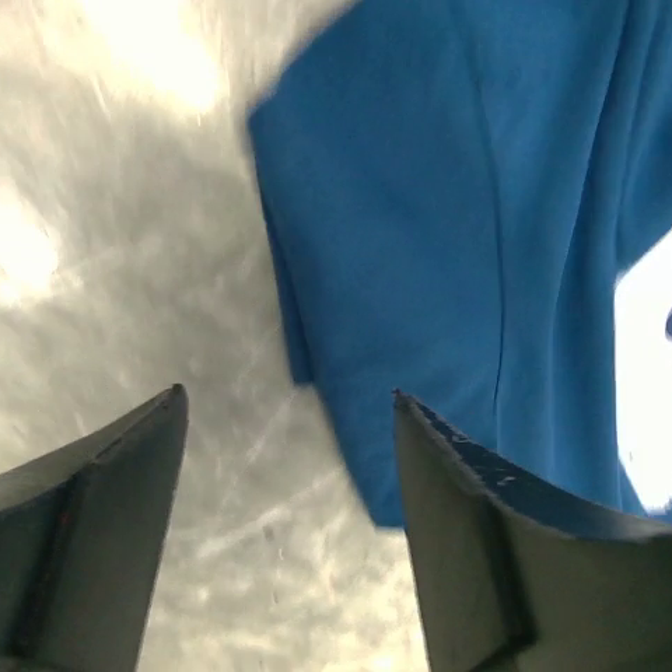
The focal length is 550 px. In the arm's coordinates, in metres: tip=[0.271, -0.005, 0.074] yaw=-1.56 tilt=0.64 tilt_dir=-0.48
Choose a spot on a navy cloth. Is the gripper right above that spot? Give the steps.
Navy cloth: pixel (472, 160)
Going straight down, the gripper lands at: (240, 336)
Offset right in the picture: about 0.090 m
Offset up in the picture: about 0.064 m
Picture right, in the arm's axes = (cos(yaw), sin(yaw)) = (cos(-1.56), sin(-1.56)) = (0.011, -1.000)
Picture up, in the arm's axes = (-sin(yaw), cos(yaw)) = (1.000, 0.011)
Move = offset right * picture right + offset up * picture up = 0.090 * (0.011, -1.000) + 0.064 * (1.000, 0.011) = (0.065, -0.089) m
Goal = tip + move = (0.271, -0.005) + (0.065, -0.089) = (0.336, -0.094) m
Length of the move = sqrt(0.065^2 + (-0.089)^2) = 0.110 m
Lined up (within 0.02 m)? 0.110 >= 0.02, so no
